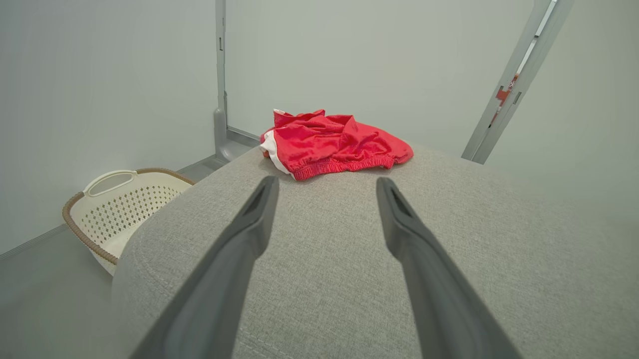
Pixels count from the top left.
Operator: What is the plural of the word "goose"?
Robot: The plural of "goose" is "geese".
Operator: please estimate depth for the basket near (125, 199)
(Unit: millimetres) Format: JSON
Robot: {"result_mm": 613}
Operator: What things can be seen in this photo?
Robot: Red and white garment, laundry basket, metal posts, gripper fingers
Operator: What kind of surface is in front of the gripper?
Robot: A grey, fabric-covered surface
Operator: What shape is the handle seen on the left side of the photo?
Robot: The handle is a curved arch.
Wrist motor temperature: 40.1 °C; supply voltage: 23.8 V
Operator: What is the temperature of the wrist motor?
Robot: The wrist motor temperature is 40.1 °C.
